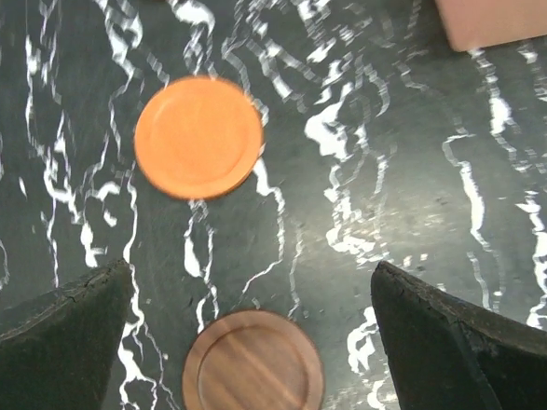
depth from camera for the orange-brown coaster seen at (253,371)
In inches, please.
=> Approx. 10.0 in
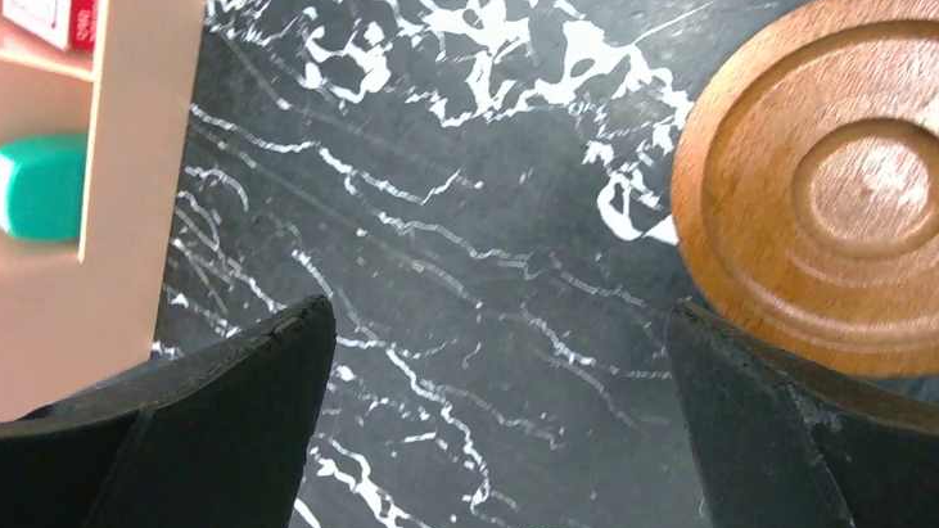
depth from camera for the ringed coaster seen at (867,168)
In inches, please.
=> Approx. 6.1 in
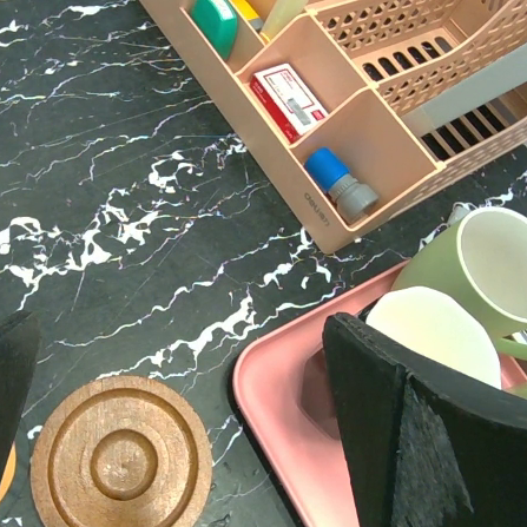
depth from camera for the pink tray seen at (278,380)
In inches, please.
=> Approx. 14.2 in
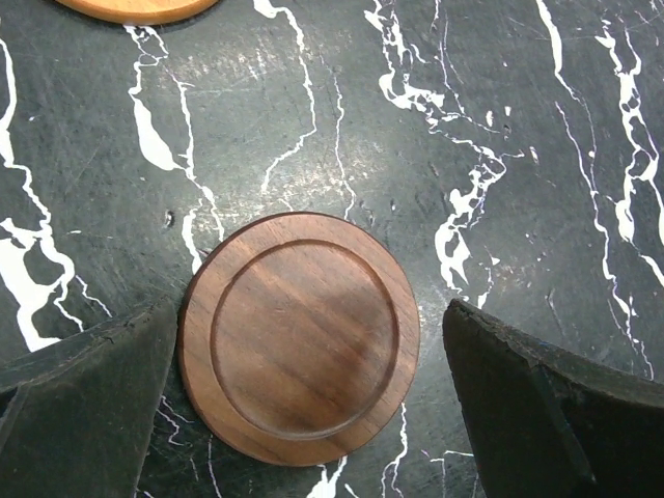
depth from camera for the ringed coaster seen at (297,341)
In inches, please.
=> Approx. 6.2 in
